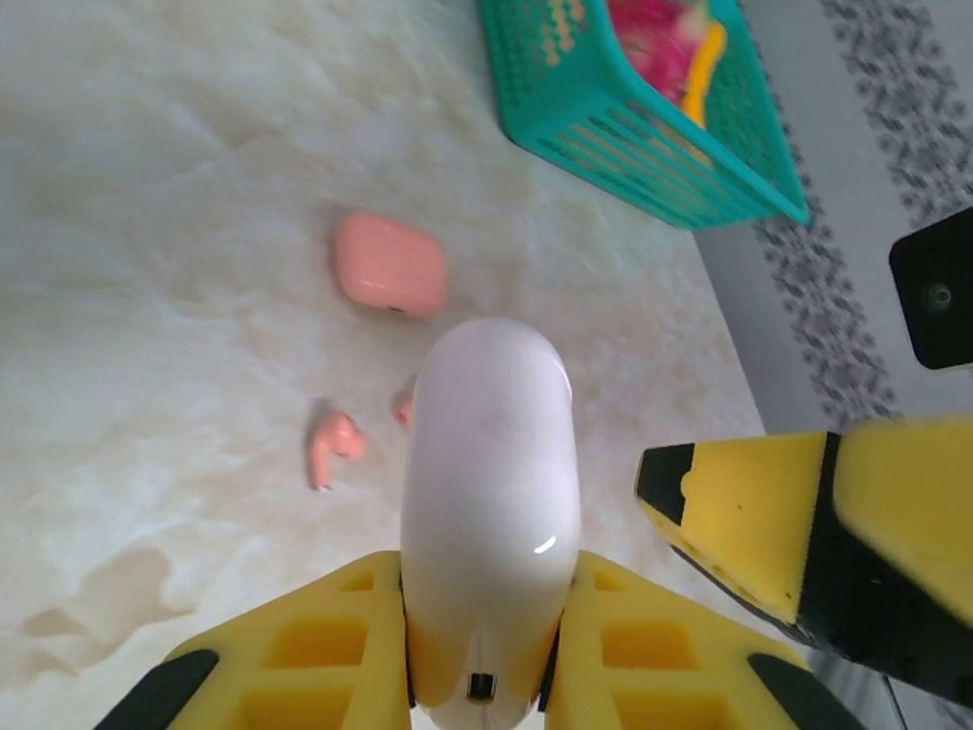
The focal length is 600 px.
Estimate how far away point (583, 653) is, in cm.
6.3
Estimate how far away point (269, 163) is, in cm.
26.9
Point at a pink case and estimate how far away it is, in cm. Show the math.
Pixel: (389, 265)
Opposite edges: (334, 250), (446, 278)
Size in pixels = sqrt((446 - 334)^2 + (278 - 250)^2) = 115 px
Actual size: about 5.7 cm
Depth = focal length * actual size / size in pixels = 600 * 5.7 / 115 = 29.7 cm
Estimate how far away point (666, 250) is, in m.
0.561
